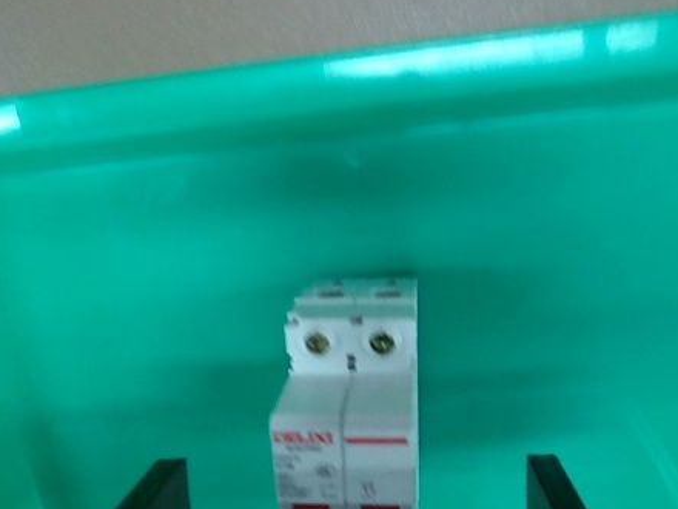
The point at (387, 171) — depth? Tell me briefly.

Along the camera's viewing axis, the point at (387, 171) is 7.6 inches out.

The point at (325, 424) — depth? Tell me briefly.

The point at (325, 424) is at a depth of 5.8 inches.

How far is the point at (661, 494) away from the point at (387, 171)? Tell me briefly.

From the point at (661, 494) to the point at (387, 171) it is 6.2 inches.

What's the range from the camera to the point at (661, 494)? Tell me briefly.

From the viewpoint of this photo, the point at (661, 494) is 8.3 inches away.

